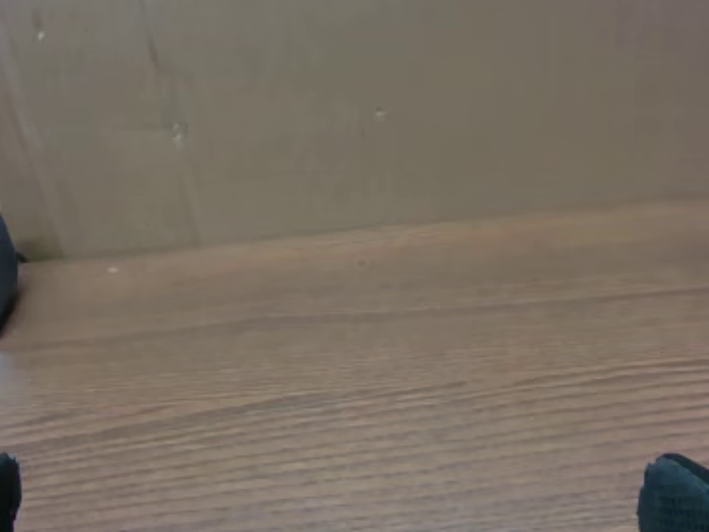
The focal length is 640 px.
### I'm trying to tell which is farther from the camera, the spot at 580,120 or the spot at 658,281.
The spot at 580,120.

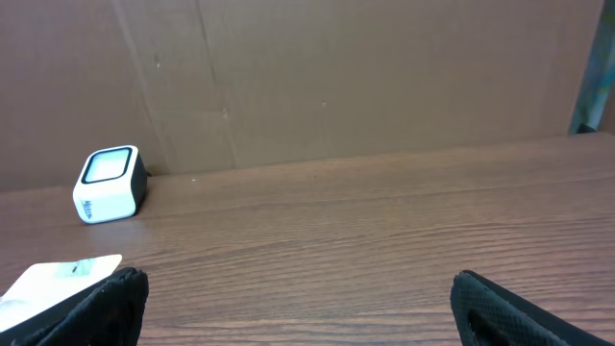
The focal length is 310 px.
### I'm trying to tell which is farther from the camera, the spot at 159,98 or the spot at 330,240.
The spot at 159,98.

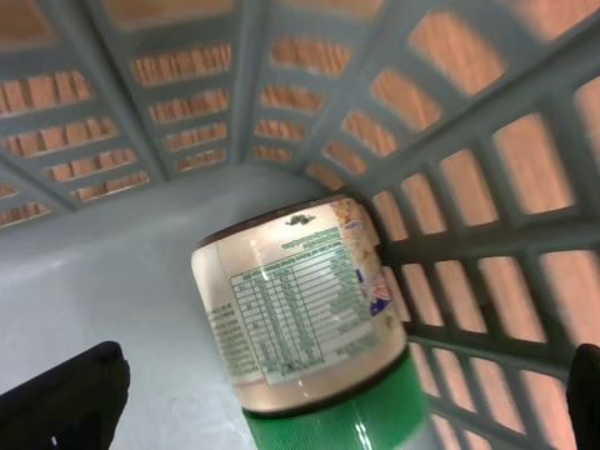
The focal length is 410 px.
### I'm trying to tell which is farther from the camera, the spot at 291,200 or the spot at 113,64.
The spot at 291,200.

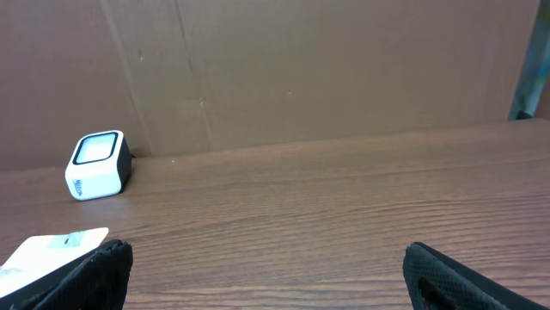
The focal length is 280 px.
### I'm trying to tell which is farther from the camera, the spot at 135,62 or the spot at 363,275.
The spot at 135,62.

